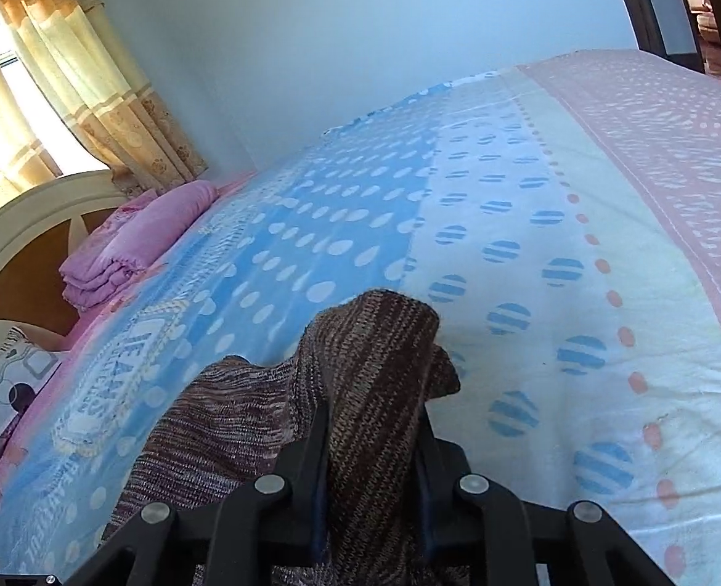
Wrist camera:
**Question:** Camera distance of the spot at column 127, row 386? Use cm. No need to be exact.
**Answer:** 44 centimetres

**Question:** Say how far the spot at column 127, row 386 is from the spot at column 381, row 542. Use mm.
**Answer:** 491 millimetres

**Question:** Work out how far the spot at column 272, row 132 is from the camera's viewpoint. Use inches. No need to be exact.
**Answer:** 83 inches

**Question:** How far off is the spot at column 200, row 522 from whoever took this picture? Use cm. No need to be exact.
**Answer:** 6 centimetres

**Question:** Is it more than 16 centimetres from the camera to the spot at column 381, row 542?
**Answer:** no

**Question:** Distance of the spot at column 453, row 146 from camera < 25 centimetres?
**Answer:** no

